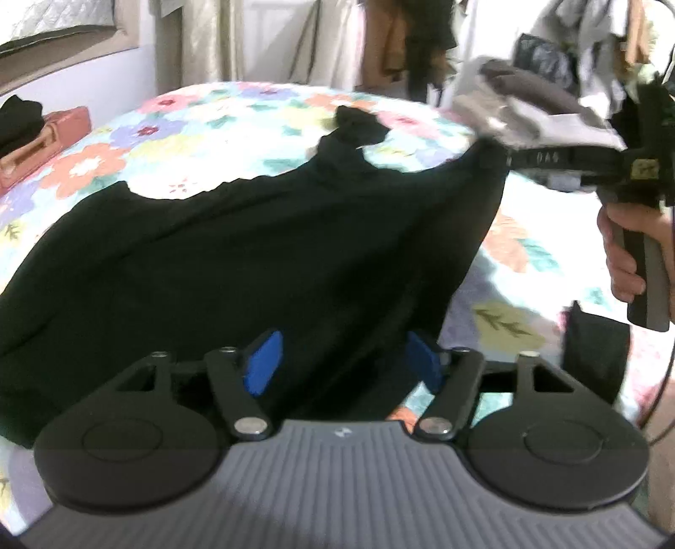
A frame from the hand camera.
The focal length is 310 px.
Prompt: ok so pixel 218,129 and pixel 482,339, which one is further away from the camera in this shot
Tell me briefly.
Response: Given pixel 218,129 and pixel 482,339, the farther one from the lens is pixel 218,129.

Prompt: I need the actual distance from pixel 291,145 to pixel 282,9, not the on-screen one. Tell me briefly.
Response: The direct distance between pixel 291,145 and pixel 282,9 works out to 130.6 cm.

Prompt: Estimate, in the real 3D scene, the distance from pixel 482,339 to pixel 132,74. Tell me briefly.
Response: As the crow flies, pixel 482,339 to pixel 132,74 is 148.8 cm.

